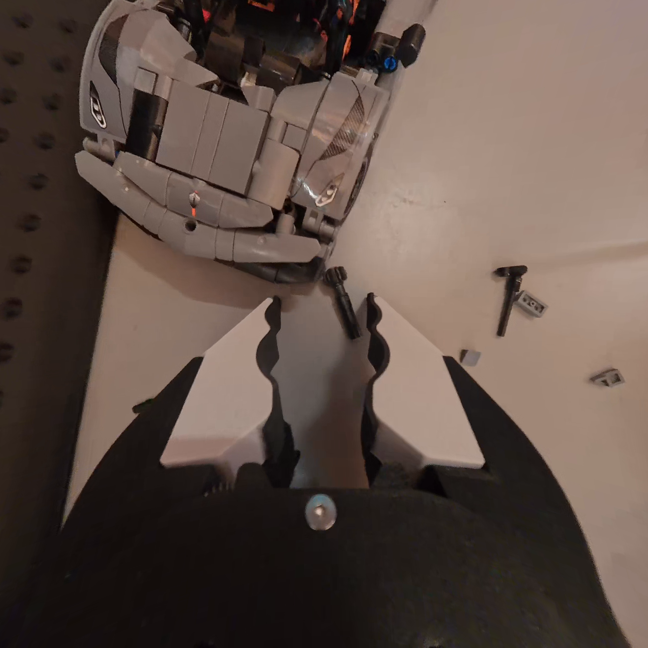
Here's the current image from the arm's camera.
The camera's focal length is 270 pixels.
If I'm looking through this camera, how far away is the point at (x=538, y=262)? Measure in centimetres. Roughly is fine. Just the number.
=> 16
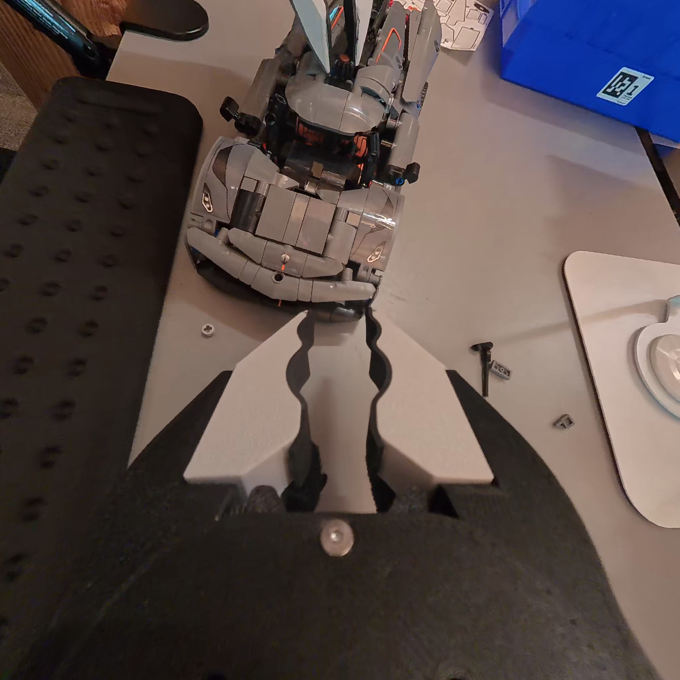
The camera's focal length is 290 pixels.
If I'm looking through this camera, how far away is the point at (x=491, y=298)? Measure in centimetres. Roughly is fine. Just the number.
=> 24
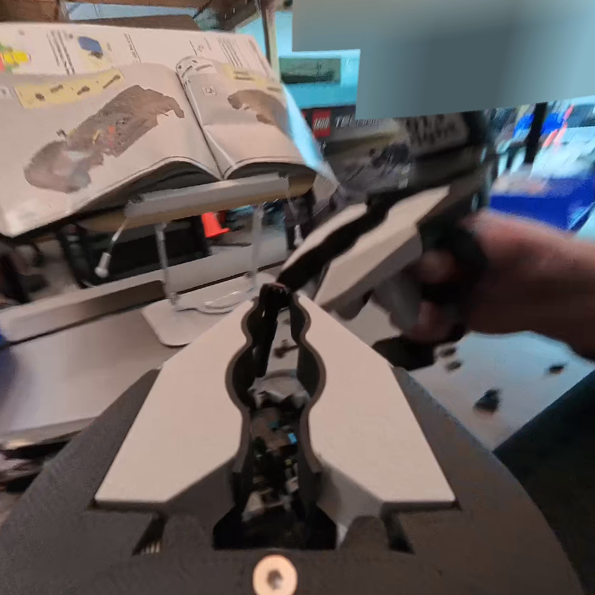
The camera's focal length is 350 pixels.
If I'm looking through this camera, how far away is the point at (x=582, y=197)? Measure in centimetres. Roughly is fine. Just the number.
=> 72
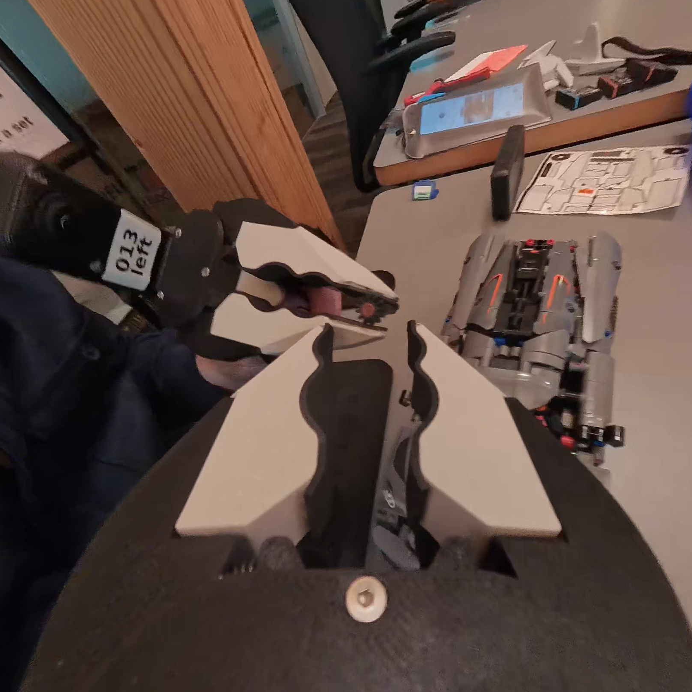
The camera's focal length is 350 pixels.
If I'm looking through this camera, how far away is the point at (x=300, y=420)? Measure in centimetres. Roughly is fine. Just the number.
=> 9
